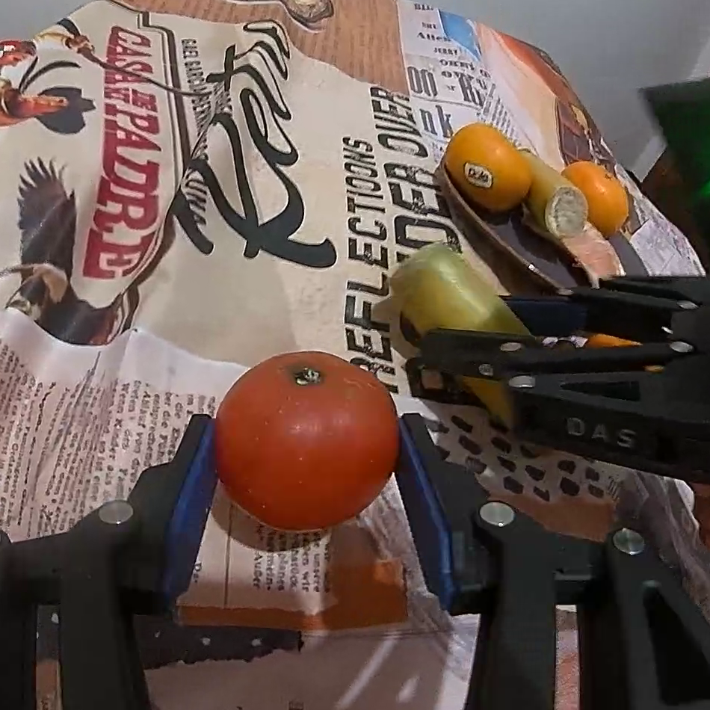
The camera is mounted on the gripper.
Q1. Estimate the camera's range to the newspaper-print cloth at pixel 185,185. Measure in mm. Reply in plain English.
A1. From where the picture was taken, the newspaper-print cloth at pixel 185,185 is about 211 mm away.

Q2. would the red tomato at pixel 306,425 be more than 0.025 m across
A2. yes

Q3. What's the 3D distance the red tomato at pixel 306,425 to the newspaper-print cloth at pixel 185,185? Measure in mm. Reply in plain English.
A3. A straight line from the red tomato at pixel 306,425 to the newspaper-print cloth at pixel 185,185 would be 151 mm long.

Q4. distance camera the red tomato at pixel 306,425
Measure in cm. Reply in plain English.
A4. Relative to the camera, the red tomato at pixel 306,425 sits at a depth of 10.1 cm.

